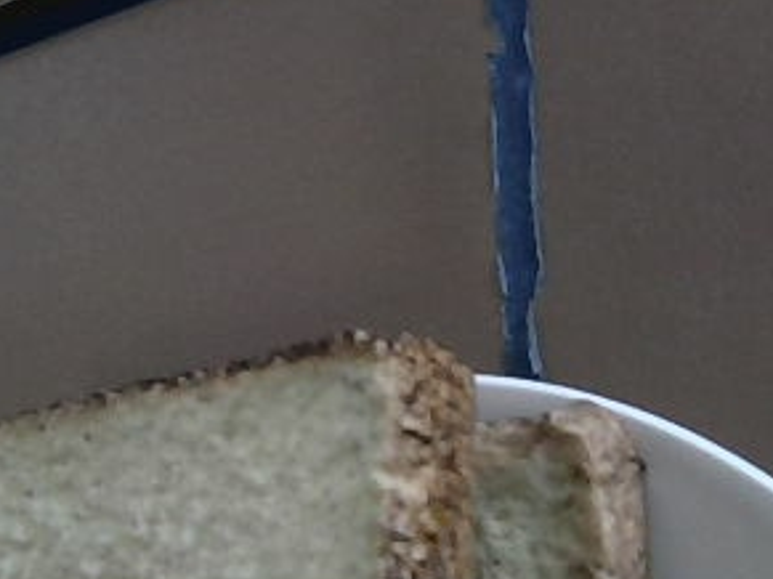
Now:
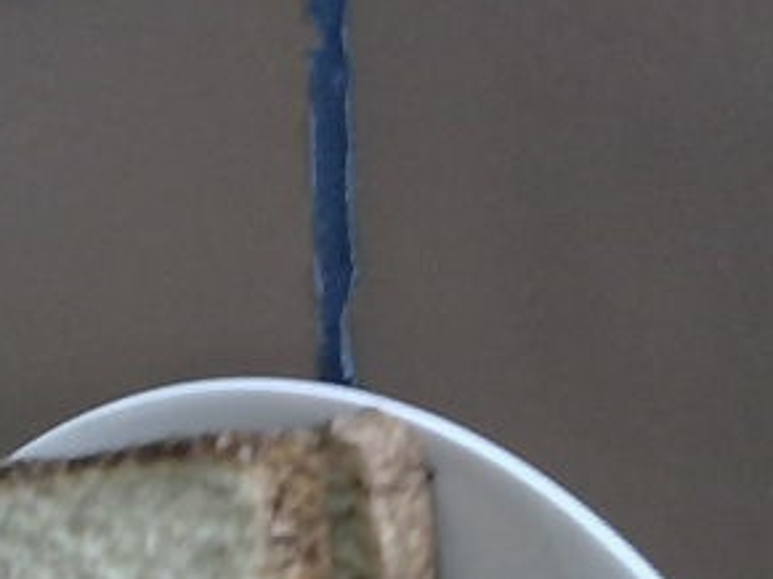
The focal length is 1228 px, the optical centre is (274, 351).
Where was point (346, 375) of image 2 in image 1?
[534, 371]
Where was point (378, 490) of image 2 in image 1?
[598, 480]
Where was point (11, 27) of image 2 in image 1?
[184, 35]
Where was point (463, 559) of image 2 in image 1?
[674, 550]
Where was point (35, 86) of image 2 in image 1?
[209, 91]
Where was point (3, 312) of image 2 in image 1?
[179, 309]
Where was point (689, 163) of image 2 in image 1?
out of view
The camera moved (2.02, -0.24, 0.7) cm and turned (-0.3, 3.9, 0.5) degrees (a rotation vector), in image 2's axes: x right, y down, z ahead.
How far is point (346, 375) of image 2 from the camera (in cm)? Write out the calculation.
Same point in image 1: (534, 371)
Lens distortion: small
Corrected for the turn = (534, 371) rotated by (0.3, -3.9, -0.5) degrees = (448, 362)
Parallax in x = 448 - 346 = 102 px
Pixels from centre = 448 - 274 = 174 px
Depth = (focal length * move right - pixels from centre * move ahead) / parallax = (1228 * 2.02 - 174 * 0.7) / 102 = (2480.56 - 121.8) / 102 = 2358.76 / 102 = 23.1 cm
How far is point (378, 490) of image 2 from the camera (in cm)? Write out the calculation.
Same point in image 1: (598, 480)
Lens distortion: small
Corrected for the turn = (598, 480) rotated by (0.3, -3.9, -0.5) degrees = (511, 469)
Parallax in x = 511 - 378 = 133 px
Pixels from centre = 511 - 274 = 237 px
Depth = (focal length * move right - pixels from centre * move ahead) / parallax = (1228 * 2.02 - 237 * 0.7) / 133 = (2480.56 - 165.9) / 133 = 2314.66 / 133 = 17.4 cm
